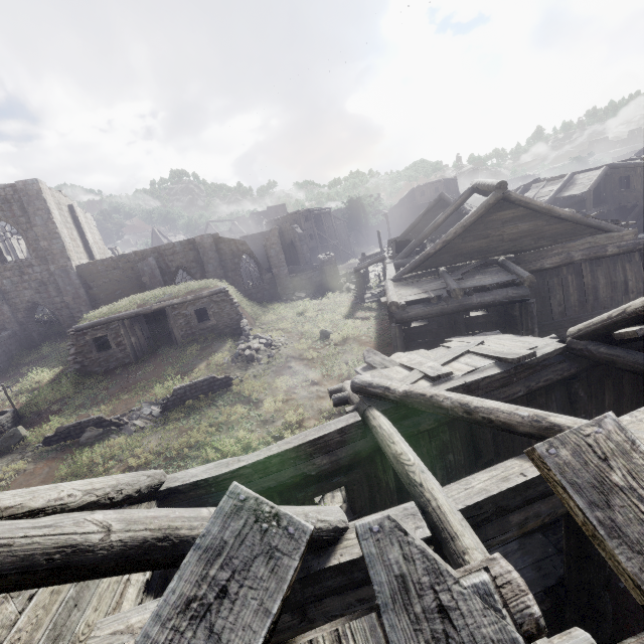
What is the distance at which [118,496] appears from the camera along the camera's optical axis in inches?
185

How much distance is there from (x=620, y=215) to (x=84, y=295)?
41959 millimetres

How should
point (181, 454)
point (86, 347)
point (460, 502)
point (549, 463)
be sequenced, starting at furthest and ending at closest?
point (86, 347), point (181, 454), point (460, 502), point (549, 463)

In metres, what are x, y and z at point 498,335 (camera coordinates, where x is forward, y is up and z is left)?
(8.88, -0.37, -4.87)

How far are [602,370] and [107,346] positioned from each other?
2260cm

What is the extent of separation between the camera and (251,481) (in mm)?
6160

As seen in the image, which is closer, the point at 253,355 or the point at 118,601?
the point at 118,601

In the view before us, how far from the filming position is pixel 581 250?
39.9ft

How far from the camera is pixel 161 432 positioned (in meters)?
12.9

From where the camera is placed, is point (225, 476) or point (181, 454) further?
point (181, 454)

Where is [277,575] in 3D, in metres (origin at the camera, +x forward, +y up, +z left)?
(1.11, -0.87, 0.15)

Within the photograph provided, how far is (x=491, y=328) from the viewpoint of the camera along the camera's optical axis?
1347 centimetres

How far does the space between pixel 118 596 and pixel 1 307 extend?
88.6 feet

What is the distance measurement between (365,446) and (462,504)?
246 cm

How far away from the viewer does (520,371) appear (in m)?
6.75

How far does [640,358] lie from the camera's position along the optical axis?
223 inches

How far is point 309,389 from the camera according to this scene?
45.4 feet

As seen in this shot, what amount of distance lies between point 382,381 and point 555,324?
34.0ft

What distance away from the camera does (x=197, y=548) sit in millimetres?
1182

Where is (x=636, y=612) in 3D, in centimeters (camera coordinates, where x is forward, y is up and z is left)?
(606, -546, -592)

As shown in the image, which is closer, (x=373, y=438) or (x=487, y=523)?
(x=487, y=523)

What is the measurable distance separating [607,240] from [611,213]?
61.3ft

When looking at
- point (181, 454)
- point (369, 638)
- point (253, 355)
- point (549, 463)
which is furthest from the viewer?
point (253, 355)
